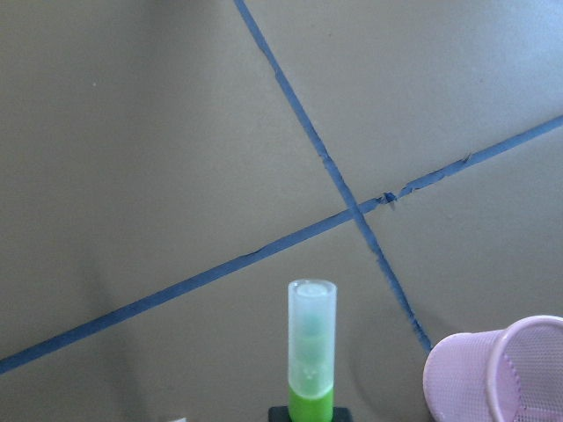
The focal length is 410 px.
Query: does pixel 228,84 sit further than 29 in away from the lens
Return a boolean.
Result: False
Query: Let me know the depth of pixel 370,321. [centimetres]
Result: 35.5 cm.
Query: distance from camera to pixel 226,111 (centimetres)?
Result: 38.9 cm.
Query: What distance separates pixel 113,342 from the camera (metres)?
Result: 0.318 m.
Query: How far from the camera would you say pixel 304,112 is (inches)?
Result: 15.8 in.
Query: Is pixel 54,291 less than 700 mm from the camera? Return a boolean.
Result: True
